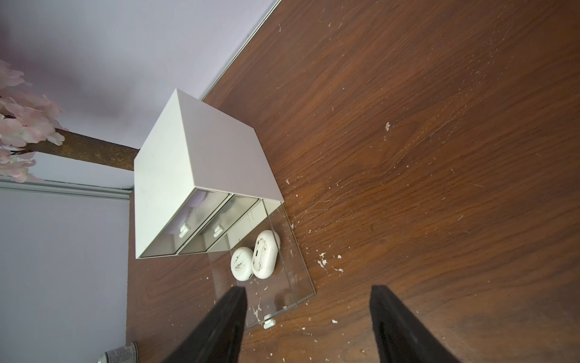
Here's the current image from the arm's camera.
Prompt: Could you estimate how far the spot at pixel (x=175, y=188) is from the camera, in m? Return JSON.
Response: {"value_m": 0.243}

Prompt: Determine whether the spot at pixel (x=183, y=69) or the spot at pixel (x=151, y=14) is closer to the camera. Return JSON.
Response: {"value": "spot at pixel (x=151, y=14)"}

Prompt: How far does the spot at pixel (x=452, y=265) lie from the point of view of this shot, in m? Return JSON.
Response: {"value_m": 0.196}

Prompt: How far into the scene is the spot at pixel (x=320, y=145), counting from the camera, in m? Return JSON.
Response: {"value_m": 0.312}

Prompt: Range to the spot at pixel (x=359, y=232), in m? Return JSON.
Response: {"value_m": 0.254}

